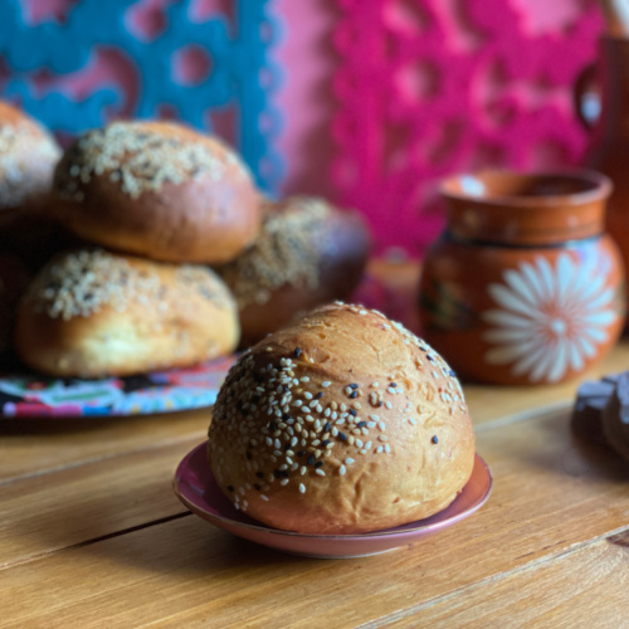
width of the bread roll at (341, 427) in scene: 4 inches
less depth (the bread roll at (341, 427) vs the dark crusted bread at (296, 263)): The bread roll
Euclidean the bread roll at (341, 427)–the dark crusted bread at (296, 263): 9 inches
